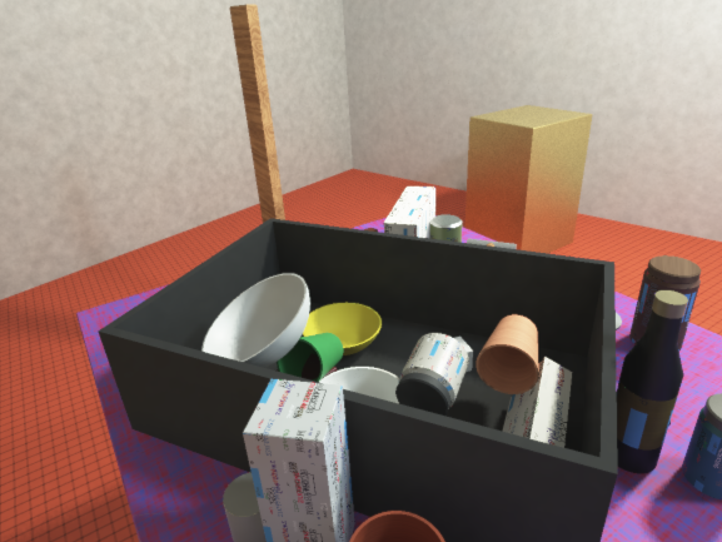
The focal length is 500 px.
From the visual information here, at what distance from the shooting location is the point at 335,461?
46.3 centimetres

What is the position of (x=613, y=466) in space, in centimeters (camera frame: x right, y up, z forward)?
(21.0, -16.2, 41.6)

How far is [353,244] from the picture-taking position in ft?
2.92

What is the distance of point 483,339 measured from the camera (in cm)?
85.5

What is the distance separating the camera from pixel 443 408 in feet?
1.98

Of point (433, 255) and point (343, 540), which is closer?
point (343, 540)

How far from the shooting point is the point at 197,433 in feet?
2.13

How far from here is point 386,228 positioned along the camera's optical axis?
0.94 meters

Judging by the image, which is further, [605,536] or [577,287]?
[577,287]

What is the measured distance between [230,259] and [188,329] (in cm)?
13.9

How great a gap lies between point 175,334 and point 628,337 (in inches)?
29.12

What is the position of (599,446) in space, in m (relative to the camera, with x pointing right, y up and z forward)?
(0.209, -0.153, 0.438)

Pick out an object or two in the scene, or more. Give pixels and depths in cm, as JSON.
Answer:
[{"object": "bowl", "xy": [262, 322], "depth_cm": 74.1}, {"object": "cup", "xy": [303, 352], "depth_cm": 75.1}, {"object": "jar", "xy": [433, 374], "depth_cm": 60.3}, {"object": "bottle", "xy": [650, 386], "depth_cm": 54.9}]

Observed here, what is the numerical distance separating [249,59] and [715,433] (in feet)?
5.26

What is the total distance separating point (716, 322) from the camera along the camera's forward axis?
2.29 m

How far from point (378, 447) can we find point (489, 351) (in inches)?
9.48

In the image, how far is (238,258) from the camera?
0.86 meters

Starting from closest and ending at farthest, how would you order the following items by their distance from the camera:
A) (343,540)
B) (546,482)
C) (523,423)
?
(546,482)
(343,540)
(523,423)
